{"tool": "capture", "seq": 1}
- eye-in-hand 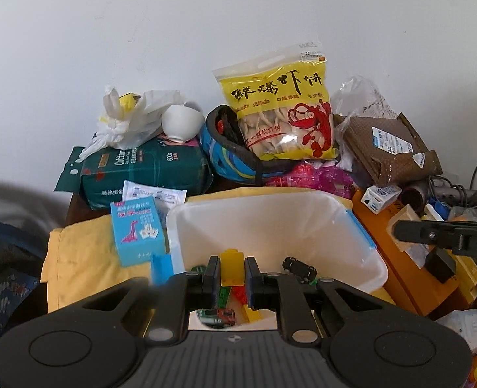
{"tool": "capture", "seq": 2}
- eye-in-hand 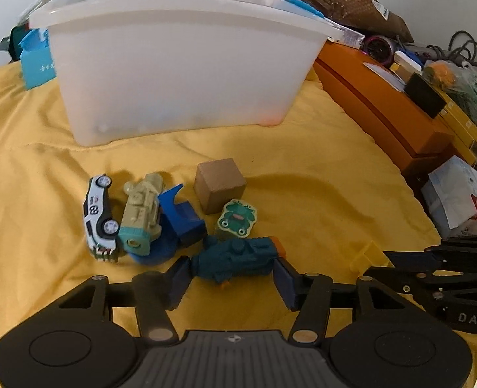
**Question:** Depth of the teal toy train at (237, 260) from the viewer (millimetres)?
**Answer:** ~142 mm

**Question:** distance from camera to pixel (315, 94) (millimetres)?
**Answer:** ~352 mm

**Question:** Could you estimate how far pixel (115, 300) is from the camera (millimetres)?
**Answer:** ~79 mm

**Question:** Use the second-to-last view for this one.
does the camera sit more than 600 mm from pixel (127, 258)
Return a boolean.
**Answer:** False

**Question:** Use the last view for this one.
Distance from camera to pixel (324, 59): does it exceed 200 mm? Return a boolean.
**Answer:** True

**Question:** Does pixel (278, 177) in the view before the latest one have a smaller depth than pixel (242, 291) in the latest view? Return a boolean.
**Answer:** False

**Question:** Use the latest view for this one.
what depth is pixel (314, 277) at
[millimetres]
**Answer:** ~97 mm

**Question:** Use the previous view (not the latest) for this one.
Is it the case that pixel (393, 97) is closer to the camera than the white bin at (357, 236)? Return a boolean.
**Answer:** False

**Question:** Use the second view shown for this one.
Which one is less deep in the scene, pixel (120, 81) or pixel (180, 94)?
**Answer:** Pixel (120, 81)

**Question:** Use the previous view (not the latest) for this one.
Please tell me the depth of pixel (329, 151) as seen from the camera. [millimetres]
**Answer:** ~520 mm

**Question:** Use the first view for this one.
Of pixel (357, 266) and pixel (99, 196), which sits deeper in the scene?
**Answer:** Pixel (99, 196)

